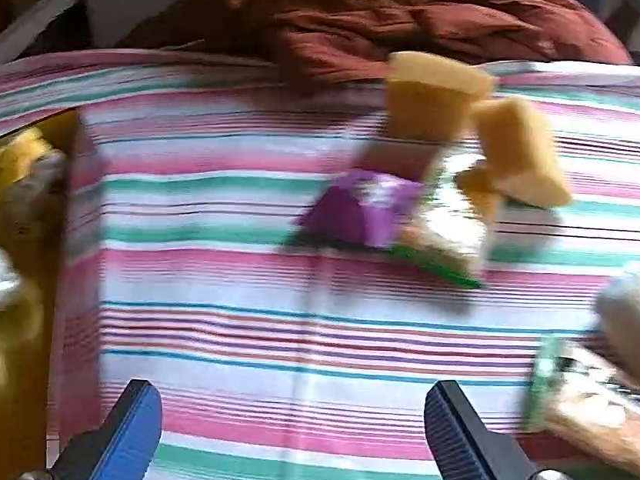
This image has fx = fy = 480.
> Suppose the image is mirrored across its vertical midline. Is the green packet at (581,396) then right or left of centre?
left
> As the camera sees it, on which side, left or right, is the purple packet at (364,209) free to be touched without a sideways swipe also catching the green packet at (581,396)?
left
